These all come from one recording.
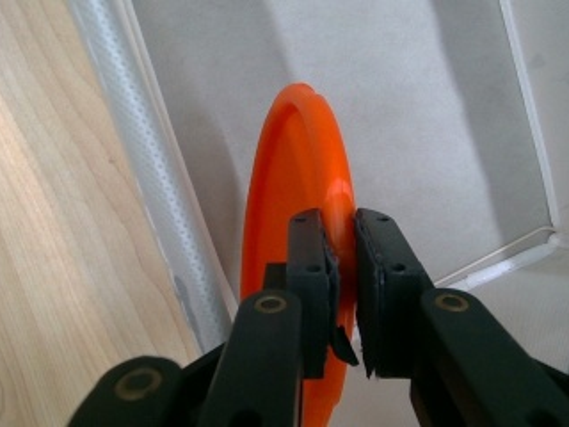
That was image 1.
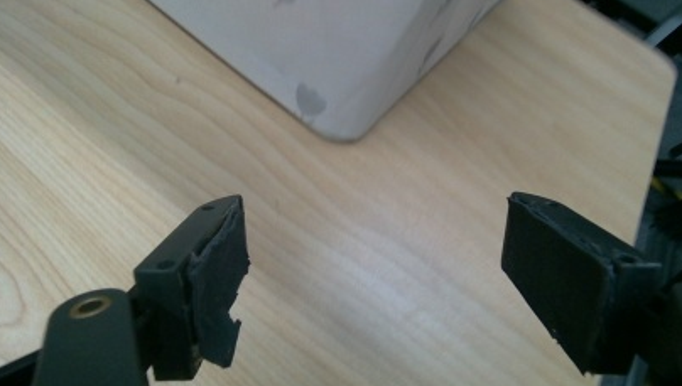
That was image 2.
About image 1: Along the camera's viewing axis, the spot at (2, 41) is 238 millimetres out.
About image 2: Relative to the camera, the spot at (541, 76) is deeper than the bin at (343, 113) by 103 millimetres.
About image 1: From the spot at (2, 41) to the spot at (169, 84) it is 95 millimetres.
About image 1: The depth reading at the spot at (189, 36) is 262 millimetres.
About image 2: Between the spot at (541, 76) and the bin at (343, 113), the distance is 201 millimetres.
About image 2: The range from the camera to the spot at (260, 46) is 191 millimetres.
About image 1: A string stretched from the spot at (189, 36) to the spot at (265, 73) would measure 56 millimetres.
